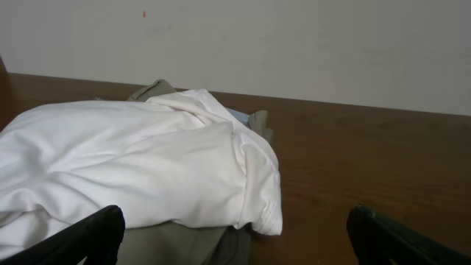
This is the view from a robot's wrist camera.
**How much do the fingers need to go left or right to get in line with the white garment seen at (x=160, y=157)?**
6.8cm to the left

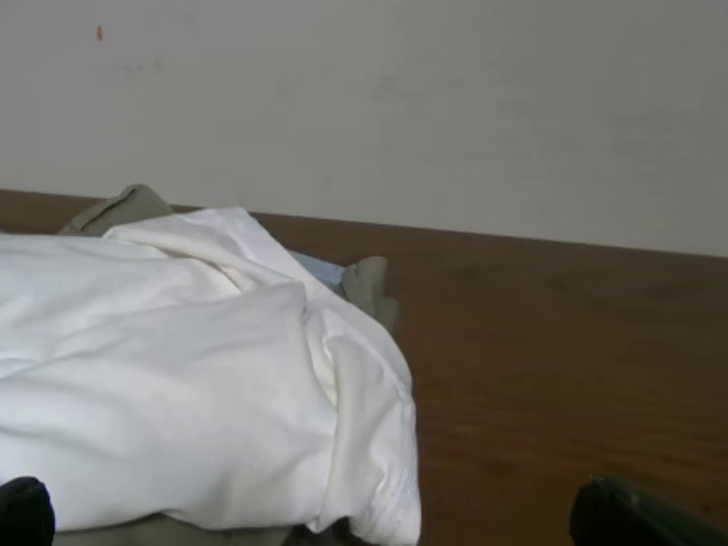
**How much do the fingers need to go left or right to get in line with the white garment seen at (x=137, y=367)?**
6.8cm to the left

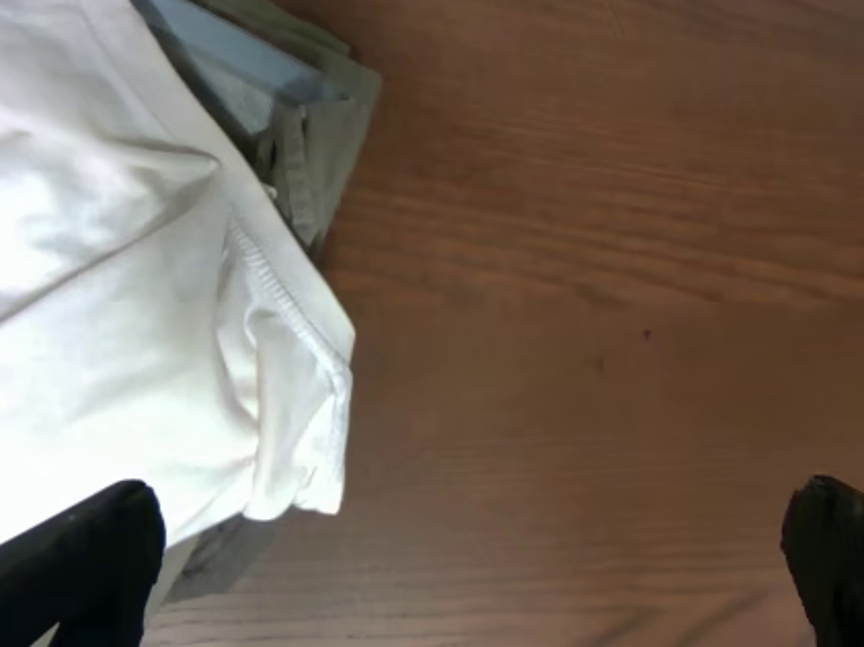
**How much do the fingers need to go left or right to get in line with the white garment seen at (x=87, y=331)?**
13.2cm to the left

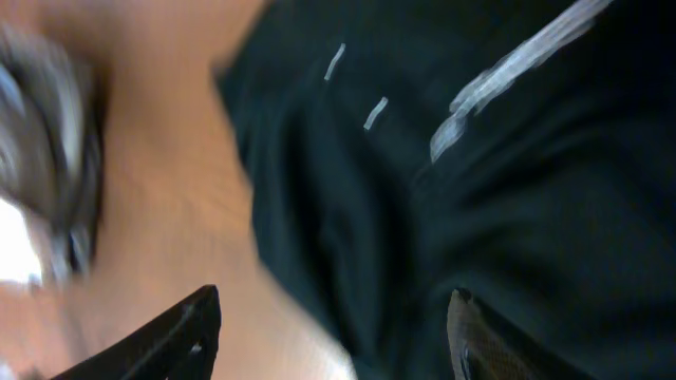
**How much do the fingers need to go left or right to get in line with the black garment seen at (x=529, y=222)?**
10.1cm to the right

